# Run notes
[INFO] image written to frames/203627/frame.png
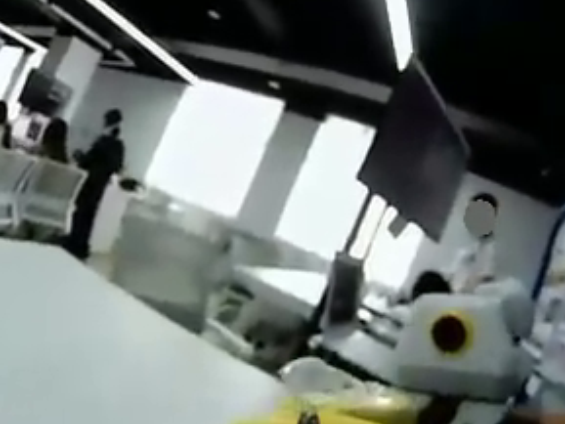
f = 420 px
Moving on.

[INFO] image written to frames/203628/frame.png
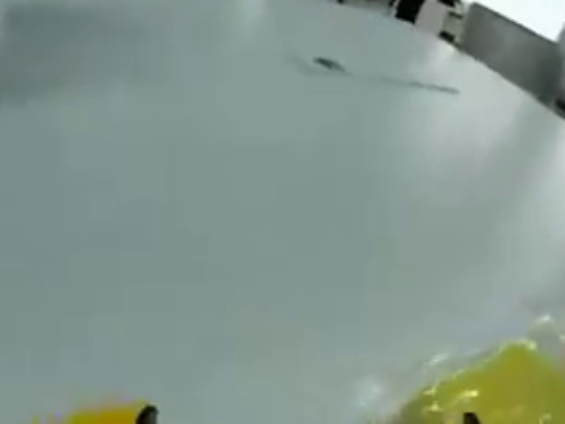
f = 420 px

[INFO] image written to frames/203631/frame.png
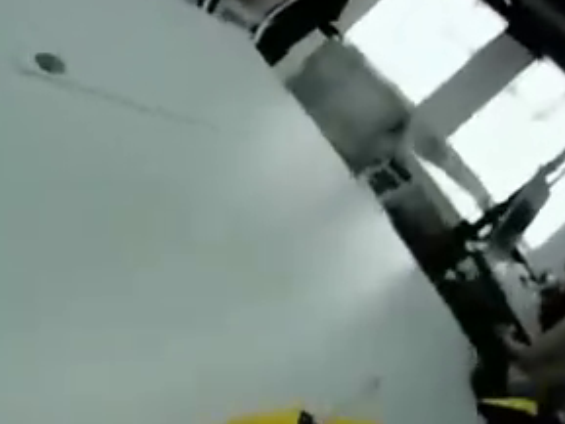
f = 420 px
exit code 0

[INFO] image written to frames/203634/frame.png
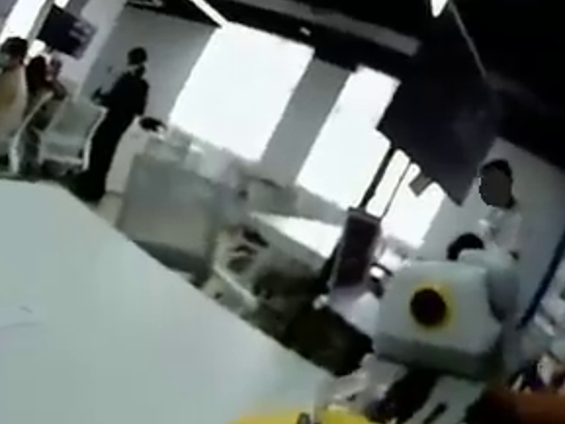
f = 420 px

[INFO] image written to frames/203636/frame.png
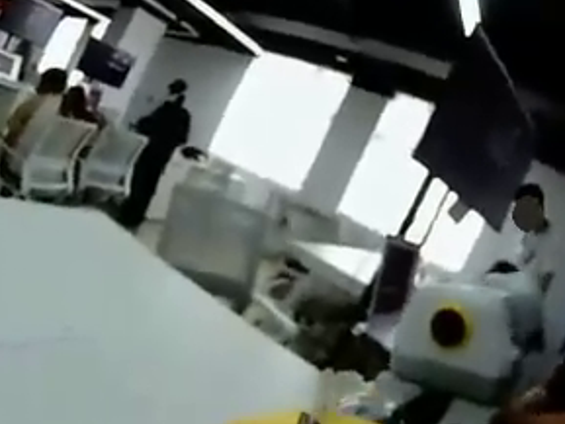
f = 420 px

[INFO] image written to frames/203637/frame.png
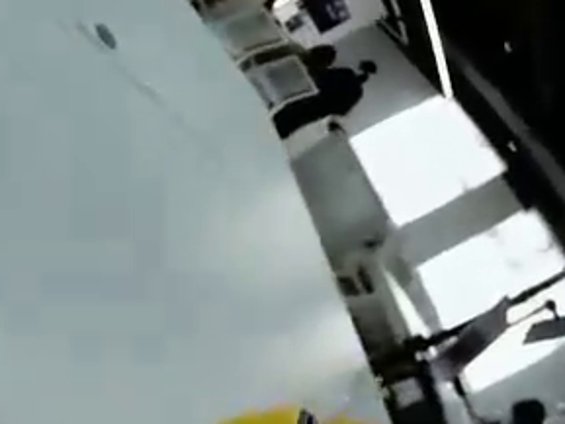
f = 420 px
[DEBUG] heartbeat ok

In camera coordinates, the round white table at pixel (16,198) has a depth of twenty-one centimetres.
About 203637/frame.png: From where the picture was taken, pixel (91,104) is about thirty-four centimetres away.
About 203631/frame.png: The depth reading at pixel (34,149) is twenty-nine centimetres.
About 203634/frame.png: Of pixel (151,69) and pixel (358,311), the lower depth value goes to pixel (358,311).
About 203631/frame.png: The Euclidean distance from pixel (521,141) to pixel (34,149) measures four hundred eighty centimetres.
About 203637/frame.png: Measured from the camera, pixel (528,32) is three hundred one centimetres away.
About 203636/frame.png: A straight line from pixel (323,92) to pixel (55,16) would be three hundred forty-eight centimetres long.
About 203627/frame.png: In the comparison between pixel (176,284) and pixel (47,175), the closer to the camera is pixel (176,284).
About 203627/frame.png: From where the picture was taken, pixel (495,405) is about twenty centimetres away.
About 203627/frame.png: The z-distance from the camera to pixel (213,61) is four hundred eighty-four centimetres.
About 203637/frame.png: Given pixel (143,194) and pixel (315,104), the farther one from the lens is pixel (315,104).
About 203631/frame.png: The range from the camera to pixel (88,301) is twenty-five centimetres.
